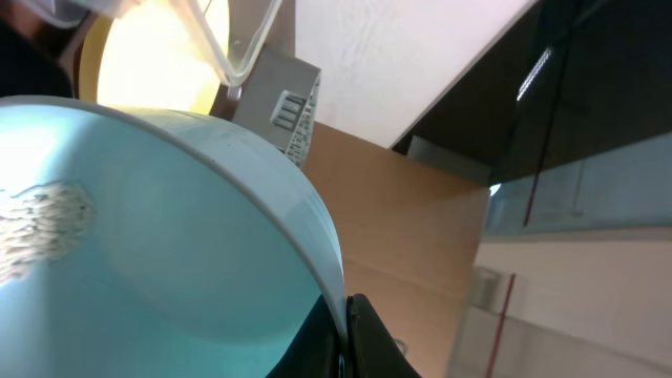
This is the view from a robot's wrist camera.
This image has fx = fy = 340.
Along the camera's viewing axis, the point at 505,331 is 2022 millimeters out.
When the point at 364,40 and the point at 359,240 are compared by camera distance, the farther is the point at 359,240.
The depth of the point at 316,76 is 577 millimeters.
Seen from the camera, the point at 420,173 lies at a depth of 1267 millimeters.
